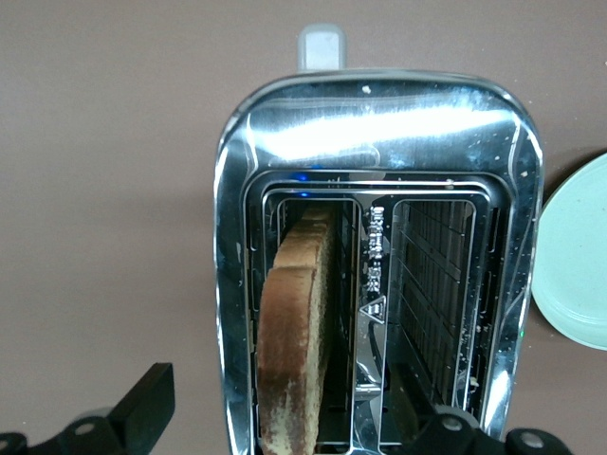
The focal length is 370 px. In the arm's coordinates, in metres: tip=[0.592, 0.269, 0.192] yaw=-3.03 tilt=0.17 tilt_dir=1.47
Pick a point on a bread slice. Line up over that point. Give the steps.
Bread slice: at (296, 294)
Spot straight below the gripper: (283, 370)
Gap right in the image ≈ 0.008 m
Gap up in the image ≈ 0.043 m
Image right, in the arm's axes = (cos(yaw), sin(yaw)) = (cos(-3.03), sin(-3.03)) = (-0.994, -0.111)
Image up, in the arm's axes = (-sin(yaw), cos(yaw)) = (0.111, -0.994)
Move = gap right × image right + gap up × image up = 0.008 × (-0.994, -0.111) + 0.043 × (0.111, -0.994) = (-0.003, -0.044) m
Goal = tip + move = (0.592, 0.269) + (-0.003, -0.044) = (0.589, 0.225) m
Distance to move = √((-0.003)² + (-0.044)²) = 0.044 m
Lined up already (within 0.02 m)? 0.044 ≥ 0.02, so no
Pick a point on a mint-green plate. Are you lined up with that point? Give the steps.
Mint-green plate: at (570, 270)
Spot straight below the gripper: (283, 370)
Gap right in the image ≈ 0.258 m
Gap up in the image ≈ -0.030 m (measured in the arm's xy plane; from this camera angle, the point appears above the landing spot)
Image right, in the arm's axes = (cos(yaw), sin(yaw)) = (cos(-3.03), sin(-3.03)) = (-0.994, -0.111)
Image up, in the arm's axes = (-sin(yaw), cos(yaw)) = (0.111, -0.994)
Move = gap right × image right + gap up × image up = 0.258 × (-0.994, -0.111) + (-0.030) × (0.111, -0.994) = (-0.260, 0.001) m
Goal = tip + move = (0.592, 0.269) + (-0.260, 0.001) = (0.332, 0.270) m
Distance to move = √((-0.260)² + 0.001²) = 0.260 m
Lined up (within 0.02 m)? 0.260 ≥ 0.02, so no
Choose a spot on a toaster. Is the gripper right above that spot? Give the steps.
Toaster: at (424, 160)
Spot straight below the gripper: (283, 370)
Gap right in the image ≈ 0.061 m
Gap up in the image ≈ 0.090 m
Image right, in the arm's axes = (cos(yaw), sin(yaw)) = (cos(-3.03), sin(-3.03)) = (-0.994, -0.111)
Image up, in the arm's axes = (-sin(yaw), cos(yaw)) = (0.111, -0.994)
Move = gap right × image right + gap up × image up = 0.061 × (-0.994, -0.111) + 0.090 × (0.111, -0.994) = (-0.051, -0.096) m
Goal = tip + move = (0.592, 0.269) + (-0.051, -0.096) = (0.541, 0.173) m
Distance to move = √((-0.051)² + (-0.096)²) = 0.109 m
Lined up (within 0.02 m)? 0.109 ≥ 0.02, so no
